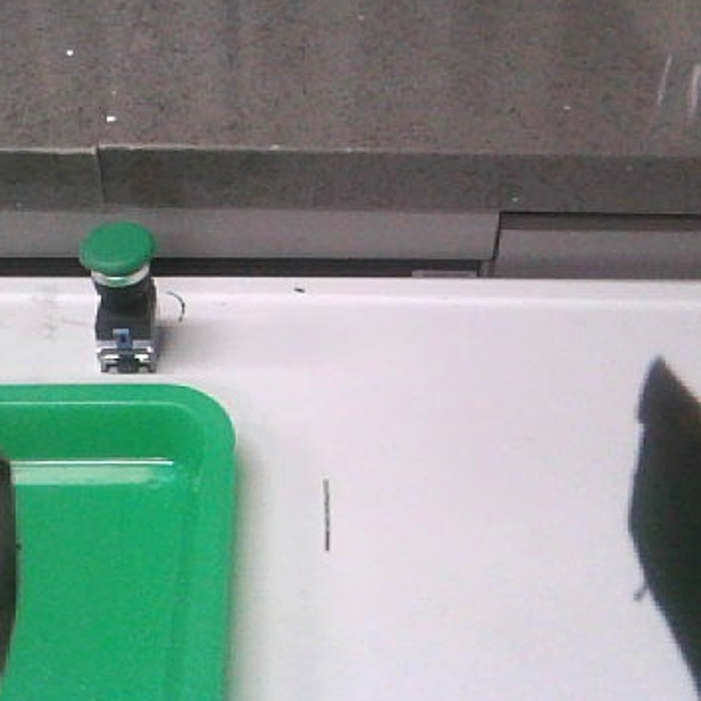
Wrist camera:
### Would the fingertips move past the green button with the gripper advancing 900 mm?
Yes

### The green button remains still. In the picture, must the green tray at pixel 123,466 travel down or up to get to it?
Up

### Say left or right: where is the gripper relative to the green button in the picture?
Right

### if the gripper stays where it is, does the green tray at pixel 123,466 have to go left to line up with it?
No

